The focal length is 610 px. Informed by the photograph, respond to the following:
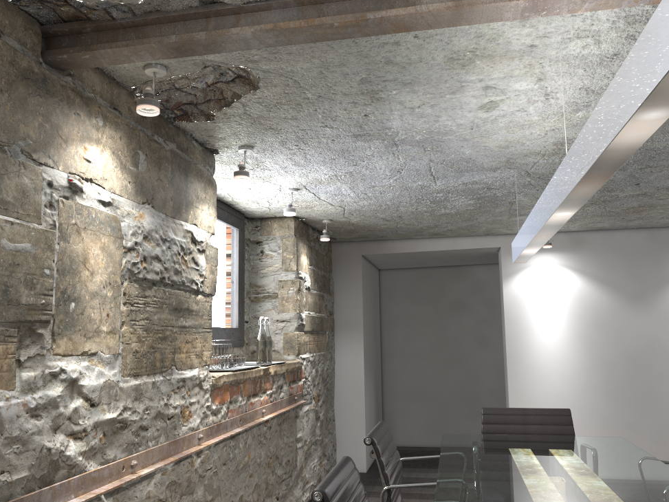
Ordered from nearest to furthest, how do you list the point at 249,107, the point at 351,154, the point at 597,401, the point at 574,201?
the point at 574,201
the point at 249,107
the point at 351,154
the point at 597,401

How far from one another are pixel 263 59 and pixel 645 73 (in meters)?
1.29

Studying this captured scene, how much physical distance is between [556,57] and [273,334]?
3028 mm

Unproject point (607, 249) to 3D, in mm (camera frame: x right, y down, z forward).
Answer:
(2424, -15, 5442)

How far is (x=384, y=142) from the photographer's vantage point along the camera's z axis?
2896mm

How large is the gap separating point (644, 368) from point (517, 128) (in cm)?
348

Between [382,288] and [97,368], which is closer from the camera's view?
[97,368]

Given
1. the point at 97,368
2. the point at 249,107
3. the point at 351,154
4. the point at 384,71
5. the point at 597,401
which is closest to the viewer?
the point at 97,368

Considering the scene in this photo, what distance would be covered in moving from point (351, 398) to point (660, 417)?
2653 millimetres

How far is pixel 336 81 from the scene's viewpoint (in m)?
2.19

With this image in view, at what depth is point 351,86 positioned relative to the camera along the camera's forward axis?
2.25 m

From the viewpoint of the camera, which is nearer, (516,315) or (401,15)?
(401,15)

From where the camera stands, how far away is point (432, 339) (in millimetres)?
6961

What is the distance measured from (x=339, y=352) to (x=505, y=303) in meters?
1.59

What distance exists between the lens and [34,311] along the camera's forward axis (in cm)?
166

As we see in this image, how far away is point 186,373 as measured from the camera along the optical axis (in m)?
2.59

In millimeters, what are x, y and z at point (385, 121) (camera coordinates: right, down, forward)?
(217, -553, 2607)

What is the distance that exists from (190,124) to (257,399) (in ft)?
5.37

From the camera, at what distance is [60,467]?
172cm

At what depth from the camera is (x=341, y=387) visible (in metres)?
5.73

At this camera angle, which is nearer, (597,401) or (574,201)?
(574,201)

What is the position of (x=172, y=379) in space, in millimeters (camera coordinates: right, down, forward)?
(-655, 520, 2462)

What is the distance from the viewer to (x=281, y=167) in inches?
129
